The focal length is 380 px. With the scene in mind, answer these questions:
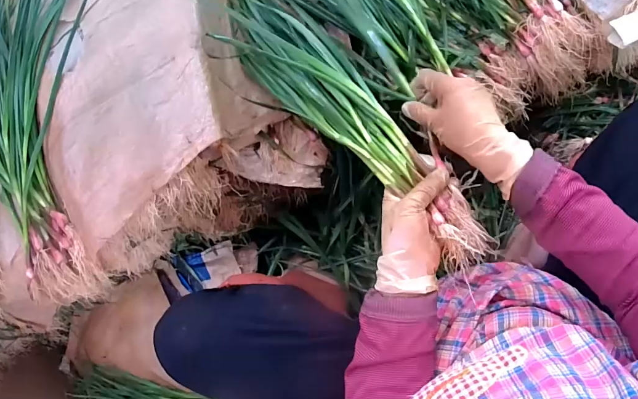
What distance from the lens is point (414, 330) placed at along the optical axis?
0.35 metres

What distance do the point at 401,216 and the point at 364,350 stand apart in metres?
0.15

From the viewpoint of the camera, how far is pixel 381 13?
1.600 feet

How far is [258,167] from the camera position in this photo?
577mm

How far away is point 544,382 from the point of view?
0.727 ft

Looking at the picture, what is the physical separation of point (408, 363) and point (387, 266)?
10.2cm

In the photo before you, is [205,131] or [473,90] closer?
[473,90]

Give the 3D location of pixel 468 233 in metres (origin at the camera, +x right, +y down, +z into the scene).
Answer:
(0.161, 0.035, 0.386)

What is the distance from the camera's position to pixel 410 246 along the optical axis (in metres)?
0.37

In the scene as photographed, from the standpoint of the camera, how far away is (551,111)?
1.981ft

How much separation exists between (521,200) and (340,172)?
0.32 m

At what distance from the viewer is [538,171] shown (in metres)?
0.32

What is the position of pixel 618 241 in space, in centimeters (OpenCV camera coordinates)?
(28.0, 3.4, 27.3)

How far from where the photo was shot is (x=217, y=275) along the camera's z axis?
2.160 ft

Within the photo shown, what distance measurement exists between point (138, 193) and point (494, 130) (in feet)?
1.34

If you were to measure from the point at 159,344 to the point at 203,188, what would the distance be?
217 mm

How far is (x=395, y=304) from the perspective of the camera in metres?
0.36

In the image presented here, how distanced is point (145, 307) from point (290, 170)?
0.40m

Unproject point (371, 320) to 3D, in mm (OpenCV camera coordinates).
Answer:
(52, 122, 368)
